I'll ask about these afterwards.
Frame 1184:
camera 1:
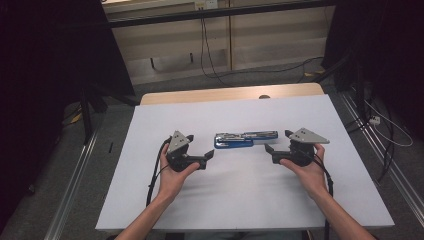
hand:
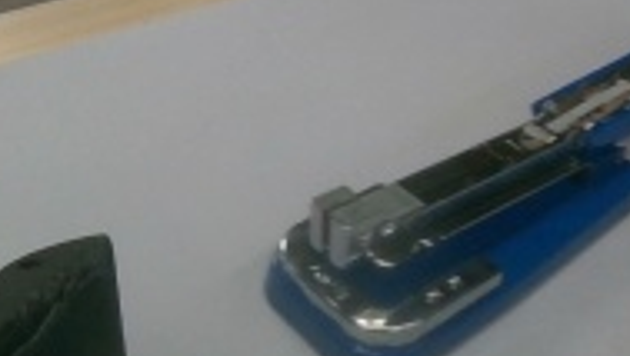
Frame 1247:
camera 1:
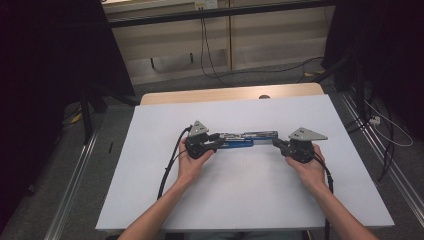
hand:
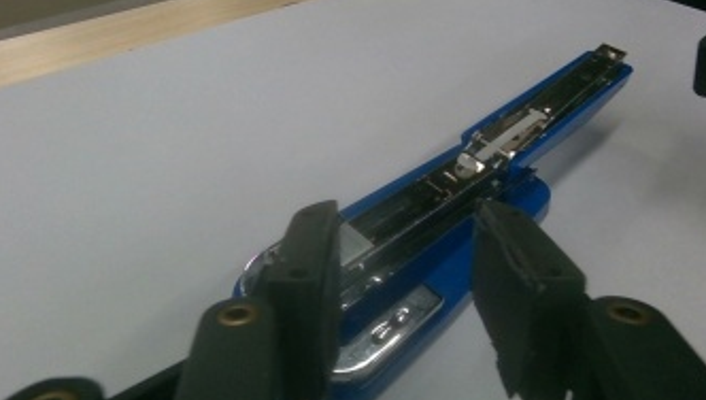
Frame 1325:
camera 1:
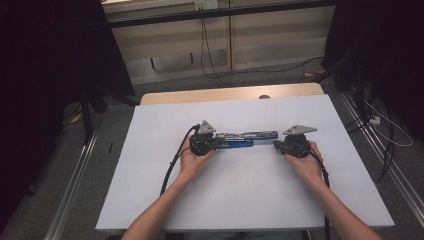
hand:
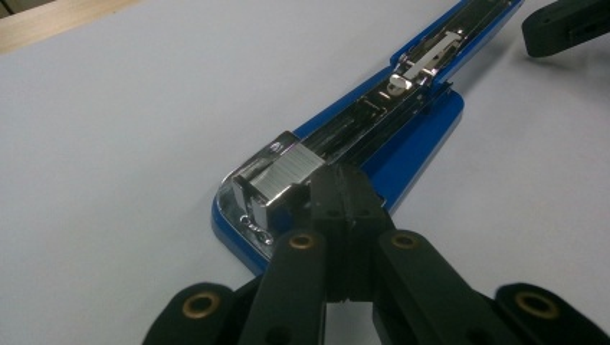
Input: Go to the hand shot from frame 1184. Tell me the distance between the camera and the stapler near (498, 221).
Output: 8.4 in.
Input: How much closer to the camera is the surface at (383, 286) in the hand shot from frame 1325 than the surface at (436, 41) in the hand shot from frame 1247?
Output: 9.3 in.
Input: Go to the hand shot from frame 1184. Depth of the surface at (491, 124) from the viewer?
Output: 11.4 in.
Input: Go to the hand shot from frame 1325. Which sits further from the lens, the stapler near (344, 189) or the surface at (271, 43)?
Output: The surface at (271, 43).
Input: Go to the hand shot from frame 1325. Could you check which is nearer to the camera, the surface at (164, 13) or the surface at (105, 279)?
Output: The surface at (105, 279).
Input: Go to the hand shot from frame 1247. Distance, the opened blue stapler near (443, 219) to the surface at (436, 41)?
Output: 7.4 in.
